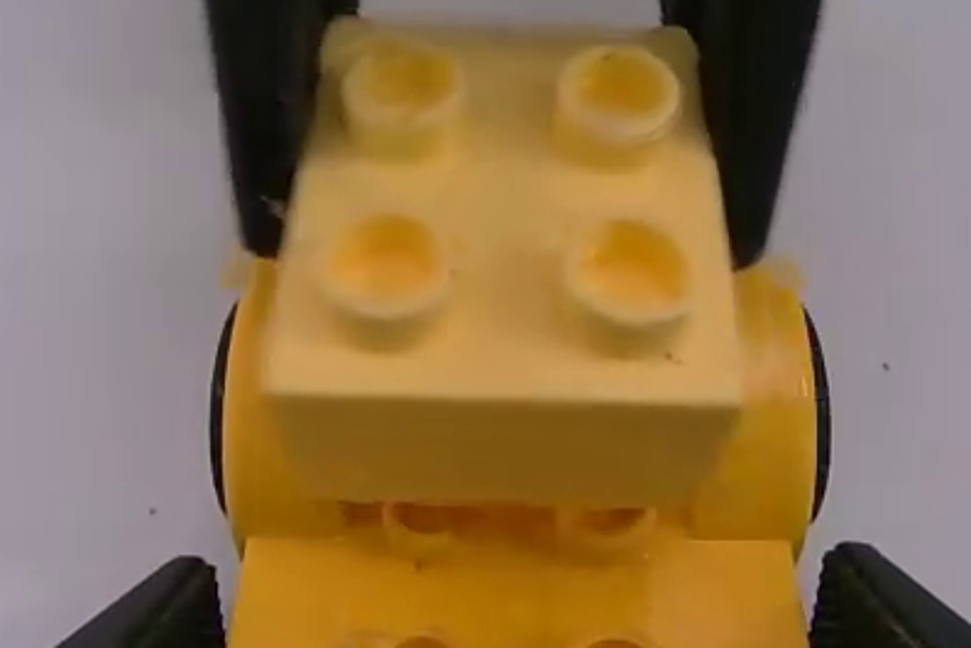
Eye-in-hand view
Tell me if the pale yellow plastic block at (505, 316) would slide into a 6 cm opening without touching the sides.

Yep.

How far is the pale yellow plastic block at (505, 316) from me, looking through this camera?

Roughly 7.1 cm.

